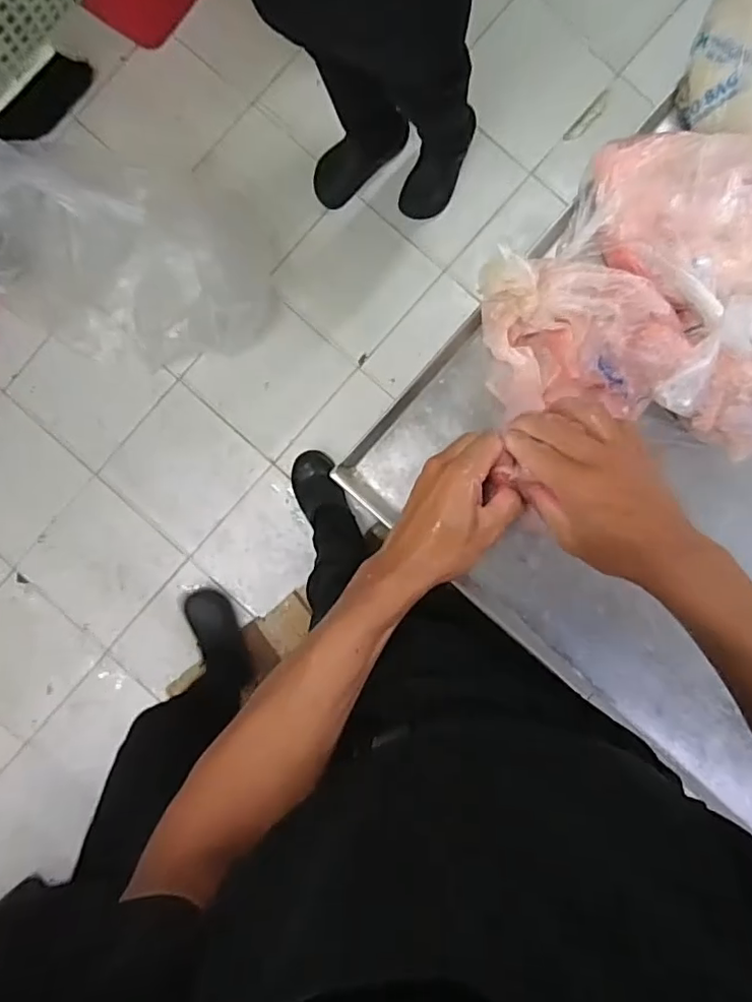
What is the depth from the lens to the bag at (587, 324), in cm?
48.5
